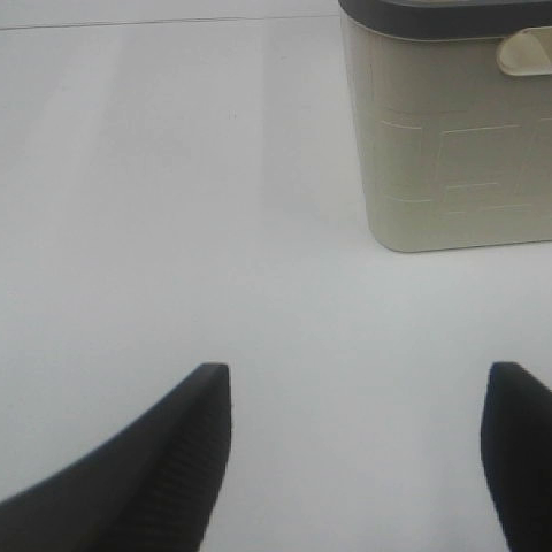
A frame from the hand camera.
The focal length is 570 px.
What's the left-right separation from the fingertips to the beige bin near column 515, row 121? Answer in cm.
Right: 10.3 cm
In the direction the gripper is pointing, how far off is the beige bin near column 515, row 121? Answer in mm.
257 mm
